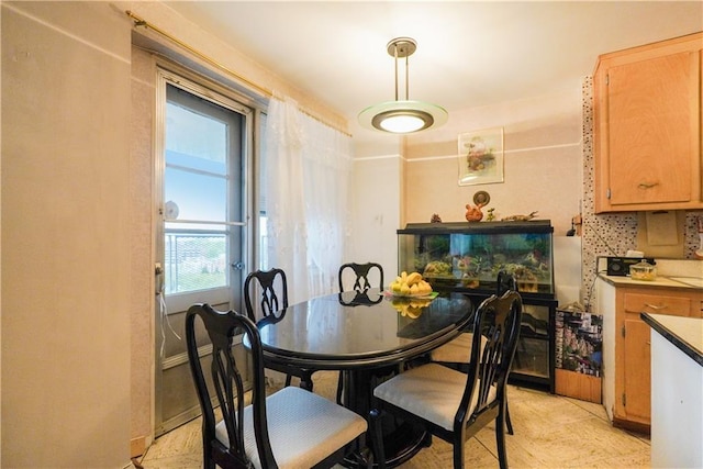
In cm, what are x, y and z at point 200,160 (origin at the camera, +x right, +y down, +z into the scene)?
(-108, -53, 228)

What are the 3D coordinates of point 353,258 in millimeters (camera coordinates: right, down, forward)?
(19, 275, 3631)

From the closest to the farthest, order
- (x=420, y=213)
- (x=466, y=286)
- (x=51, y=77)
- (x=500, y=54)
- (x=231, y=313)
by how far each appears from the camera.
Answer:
(x=231, y=313) → (x=51, y=77) → (x=500, y=54) → (x=466, y=286) → (x=420, y=213)

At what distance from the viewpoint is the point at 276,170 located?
2.53 meters

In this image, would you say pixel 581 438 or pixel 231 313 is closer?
pixel 231 313

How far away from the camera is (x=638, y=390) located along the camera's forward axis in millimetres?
1954

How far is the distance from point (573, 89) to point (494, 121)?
68 cm

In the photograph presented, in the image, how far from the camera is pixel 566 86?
2820 mm

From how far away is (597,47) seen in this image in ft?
7.37

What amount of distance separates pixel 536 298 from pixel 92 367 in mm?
2875

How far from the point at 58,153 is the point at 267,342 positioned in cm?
123

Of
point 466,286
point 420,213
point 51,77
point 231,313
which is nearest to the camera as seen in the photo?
point 231,313

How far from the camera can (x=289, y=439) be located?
113 centimetres

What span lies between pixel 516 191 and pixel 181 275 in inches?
119

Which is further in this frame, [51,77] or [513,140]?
[513,140]

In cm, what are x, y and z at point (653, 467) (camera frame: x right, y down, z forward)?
(115, 89, 122)

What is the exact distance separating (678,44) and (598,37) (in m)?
0.50

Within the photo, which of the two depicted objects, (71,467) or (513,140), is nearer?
(71,467)

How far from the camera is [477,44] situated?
85.7 inches

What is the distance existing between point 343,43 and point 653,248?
2741 mm

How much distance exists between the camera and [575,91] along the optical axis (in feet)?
9.41

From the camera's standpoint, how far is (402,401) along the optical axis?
4.68ft

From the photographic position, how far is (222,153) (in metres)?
2.45
